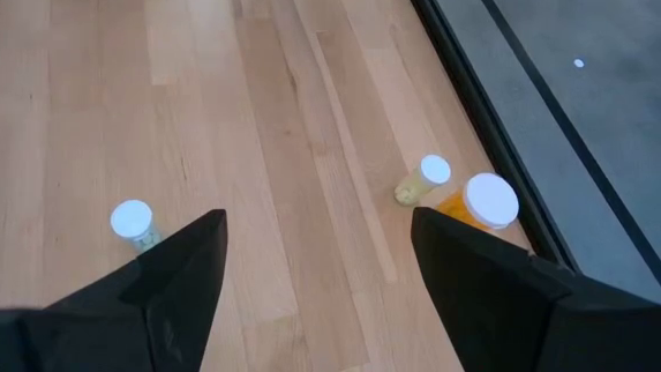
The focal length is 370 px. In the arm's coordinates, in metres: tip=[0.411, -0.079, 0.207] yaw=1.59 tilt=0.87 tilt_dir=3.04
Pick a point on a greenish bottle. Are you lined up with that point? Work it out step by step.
Greenish bottle: pixel (133, 222)
Where the gripper would land if lowered vertically: (266, 315)
Error right in the picture ≈ -0.098 m
Error up in the picture ≈ 0.049 m
Picture right, in the arm's axes = (cos(yaw), sin(yaw)) = (cos(1.59), sin(1.59)) = (-0.019, 1.000)
Picture up, in the arm's axes = (-sin(yaw), cos(yaw)) = (-1.000, -0.019)
Move = error right × picture right + error up × picture up = -0.098 × (-0.019, 1.000) + 0.049 × (-1.000, -0.019) = (-0.047, -0.099) m
Target = tip + move = (0.411, -0.079) + (-0.047, -0.099) = (0.364, -0.178) m
Length of the move = √((-0.047)² + (-0.099)²) = 0.110 m
Lined up (within 0.02 m)? 0.110 ≥ 0.02, so no
